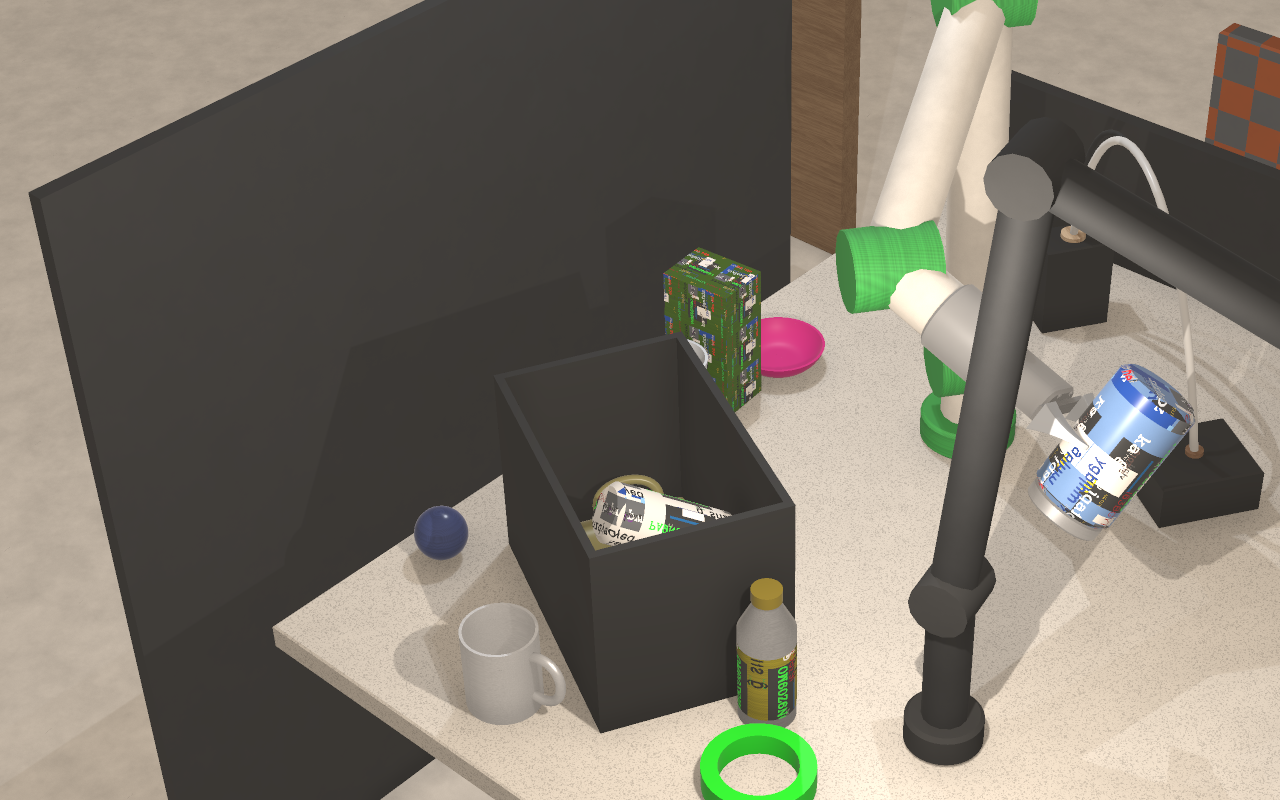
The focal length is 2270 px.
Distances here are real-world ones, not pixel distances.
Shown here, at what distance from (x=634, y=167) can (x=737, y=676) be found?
916 mm

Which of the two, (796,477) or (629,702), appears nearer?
(629,702)

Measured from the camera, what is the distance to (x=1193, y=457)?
7.812ft

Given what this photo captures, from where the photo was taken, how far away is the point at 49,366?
12.525ft

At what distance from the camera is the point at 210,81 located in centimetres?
459.7

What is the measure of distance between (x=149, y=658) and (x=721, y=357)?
73.0 centimetres

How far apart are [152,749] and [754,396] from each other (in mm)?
1056

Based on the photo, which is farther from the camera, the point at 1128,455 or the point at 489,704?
the point at 489,704

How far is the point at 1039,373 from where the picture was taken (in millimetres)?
2058

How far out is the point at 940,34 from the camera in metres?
2.19

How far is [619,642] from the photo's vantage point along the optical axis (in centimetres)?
210.3

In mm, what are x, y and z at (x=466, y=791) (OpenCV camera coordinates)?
(-230, 518, 3005)

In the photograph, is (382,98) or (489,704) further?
(382,98)

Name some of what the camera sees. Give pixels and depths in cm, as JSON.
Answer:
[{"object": "bowl", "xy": [788, 346], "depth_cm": 265.1}, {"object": "jar", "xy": [1114, 452], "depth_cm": 200.7}]

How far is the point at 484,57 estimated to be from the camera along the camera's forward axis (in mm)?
2580

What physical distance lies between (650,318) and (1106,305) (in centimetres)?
64.5

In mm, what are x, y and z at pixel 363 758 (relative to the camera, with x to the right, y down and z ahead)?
(-358, 464, 2935)

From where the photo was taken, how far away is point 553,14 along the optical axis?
8.658 ft
